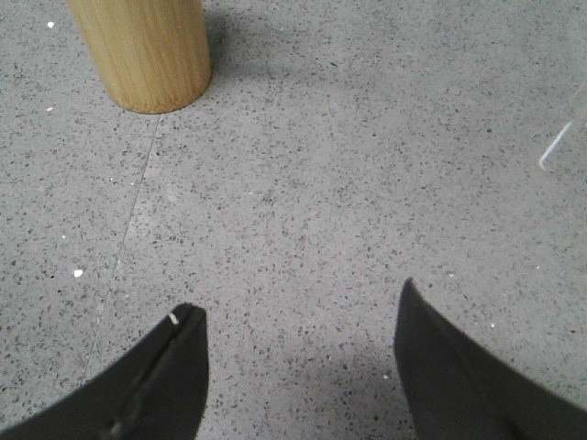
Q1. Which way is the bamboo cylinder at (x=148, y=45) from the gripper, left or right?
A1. left

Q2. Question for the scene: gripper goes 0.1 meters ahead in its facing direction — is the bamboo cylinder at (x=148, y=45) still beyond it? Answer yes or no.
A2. Yes.

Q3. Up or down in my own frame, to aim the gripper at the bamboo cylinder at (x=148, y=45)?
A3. Up.

